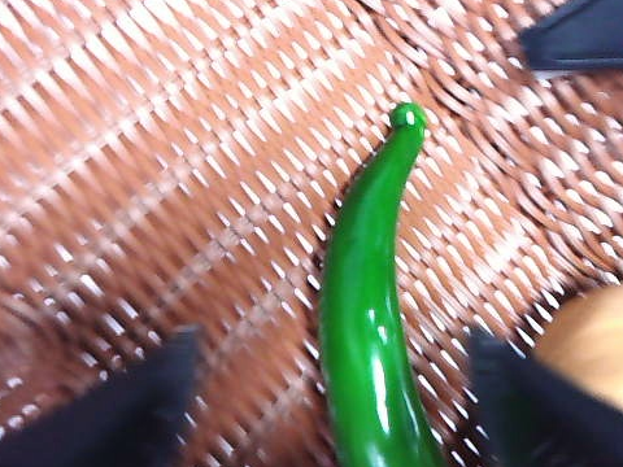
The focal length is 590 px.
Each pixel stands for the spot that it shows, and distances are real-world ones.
What's the as-the-crow-flies distance from the spot at pixel (480, 209) to the spot at pixel (582, 162)? Round it.

1 in

Are the camera and the spot at pixel (539, 138) less than 3 in apart?

no

Say the depth of the spot at pixel (582, 162). Round it.

6 in

i need the depth for the spot at pixel (373, 448)
Round it.

4 in

The spot at pixel (480, 209) — depth? Round it.

6 in

In this photo, does the spot at pixel (16, 398) lie less than 2 in from the point the shot was taken from?

no

i need the depth for the spot at pixel (147, 430)
Round it.

3 in

the depth at the spot at pixel (588, 210)? Round it.

6 in

